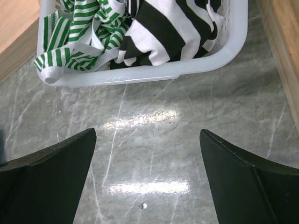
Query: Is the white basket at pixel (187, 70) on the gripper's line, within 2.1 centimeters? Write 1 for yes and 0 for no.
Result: 0
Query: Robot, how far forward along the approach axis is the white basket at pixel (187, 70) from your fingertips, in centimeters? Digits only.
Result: 6.2
